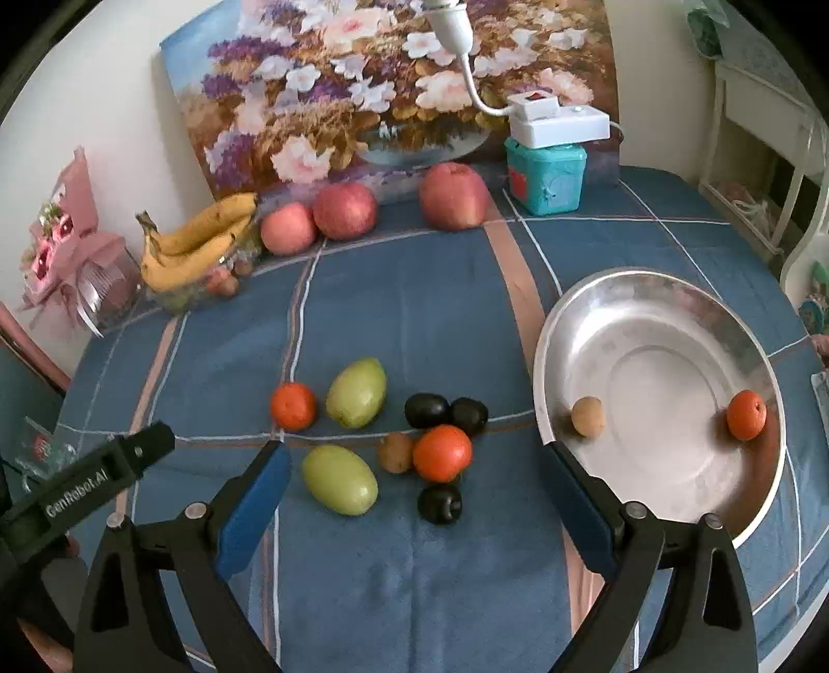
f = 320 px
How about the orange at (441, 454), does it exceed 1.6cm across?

yes

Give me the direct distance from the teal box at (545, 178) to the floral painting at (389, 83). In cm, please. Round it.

It comes to 22cm.

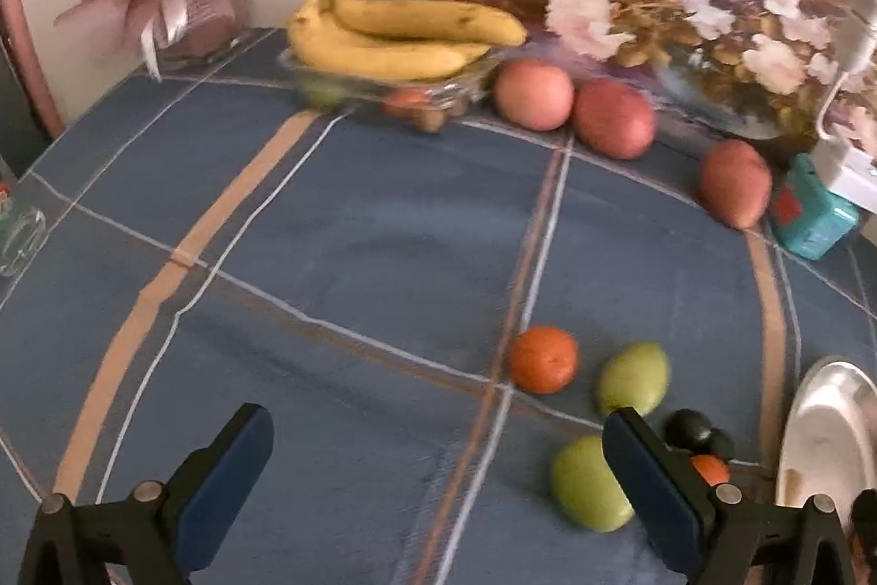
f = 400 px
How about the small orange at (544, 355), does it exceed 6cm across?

no

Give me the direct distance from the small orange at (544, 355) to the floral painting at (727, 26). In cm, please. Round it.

It comes to 36cm.

